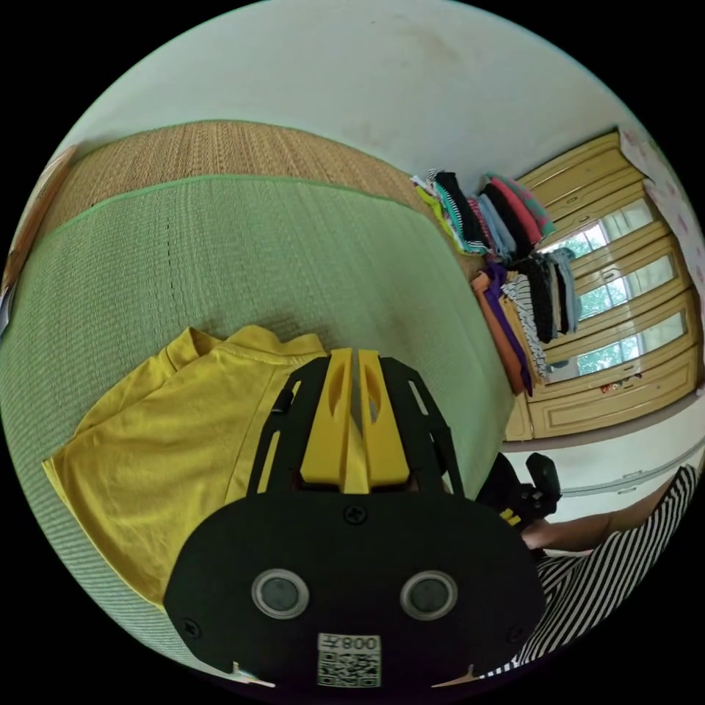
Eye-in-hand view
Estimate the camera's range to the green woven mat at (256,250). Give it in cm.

about 22.2cm

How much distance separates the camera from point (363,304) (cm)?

about 29.9cm

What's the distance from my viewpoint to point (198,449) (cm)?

about 13.5cm

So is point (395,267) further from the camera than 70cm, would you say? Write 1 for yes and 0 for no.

0

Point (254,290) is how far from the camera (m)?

about 0.210m

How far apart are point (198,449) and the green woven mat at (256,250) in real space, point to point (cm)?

about 23.0cm

